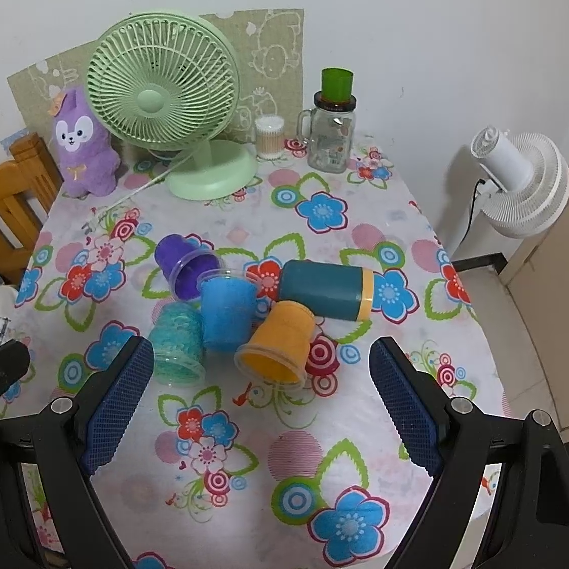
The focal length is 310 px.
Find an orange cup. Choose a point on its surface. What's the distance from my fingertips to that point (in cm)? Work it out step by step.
Where the fingertips would meet: at (263, 342), depth ≈ 12.9 cm
Orange cup: at (278, 341), depth ≈ 29.5 cm
Ahead = object depth − fingertip depth = 29.5 − 12.9 = 16.6 cm
Right of the fingertips ≈ 1.7 cm
Down from the fingertips ≈ 4.6 cm
Straight-line distance = √(ahead² + right² + down²) = √(16.6² + 1.7² + 4.6²) = 17.3 cm
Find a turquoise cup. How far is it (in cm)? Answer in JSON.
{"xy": [177, 341], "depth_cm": 30.4}
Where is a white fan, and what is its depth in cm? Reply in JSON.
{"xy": [517, 184], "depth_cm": 53.7}
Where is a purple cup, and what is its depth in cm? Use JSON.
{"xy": [185, 265], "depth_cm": 36.5}
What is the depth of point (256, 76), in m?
0.53
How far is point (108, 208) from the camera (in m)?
0.53
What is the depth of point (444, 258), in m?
0.42
